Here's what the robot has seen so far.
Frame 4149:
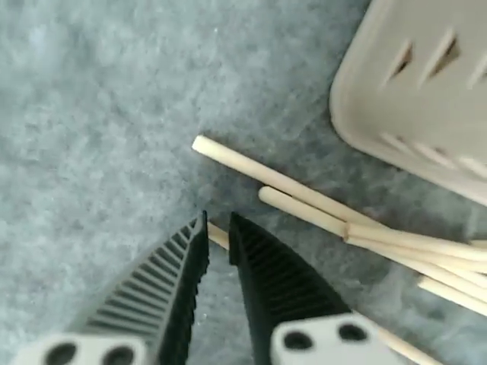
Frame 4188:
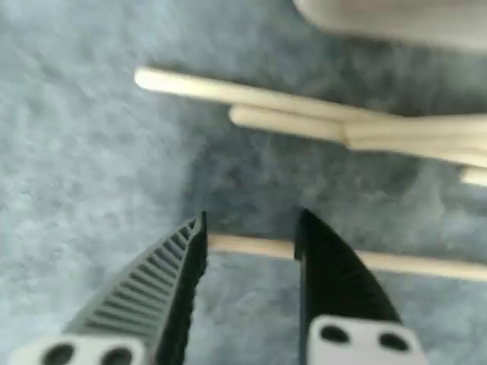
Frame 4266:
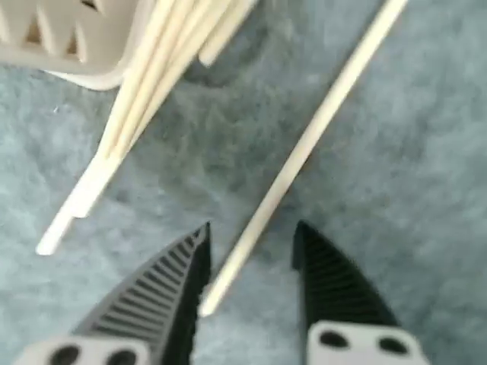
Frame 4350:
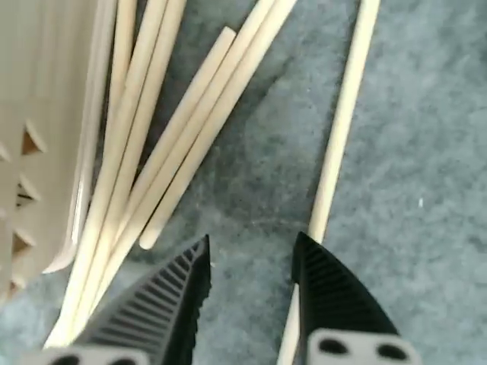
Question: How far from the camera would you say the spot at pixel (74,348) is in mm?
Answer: approx. 73 mm

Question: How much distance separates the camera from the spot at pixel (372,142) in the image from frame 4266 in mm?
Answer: approx. 116 mm

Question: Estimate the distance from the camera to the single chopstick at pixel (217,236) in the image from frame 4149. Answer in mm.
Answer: approx. 127 mm

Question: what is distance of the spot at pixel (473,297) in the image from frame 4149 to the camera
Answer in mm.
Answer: approx. 137 mm

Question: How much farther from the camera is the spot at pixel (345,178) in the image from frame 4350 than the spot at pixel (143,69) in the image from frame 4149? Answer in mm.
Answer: 25 mm

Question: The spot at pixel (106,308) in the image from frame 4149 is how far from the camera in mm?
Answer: approx. 85 mm

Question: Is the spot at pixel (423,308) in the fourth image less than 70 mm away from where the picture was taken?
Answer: no

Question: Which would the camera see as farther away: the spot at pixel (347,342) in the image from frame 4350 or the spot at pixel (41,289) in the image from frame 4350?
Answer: the spot at pixel (41,289) in the image from frame 4350

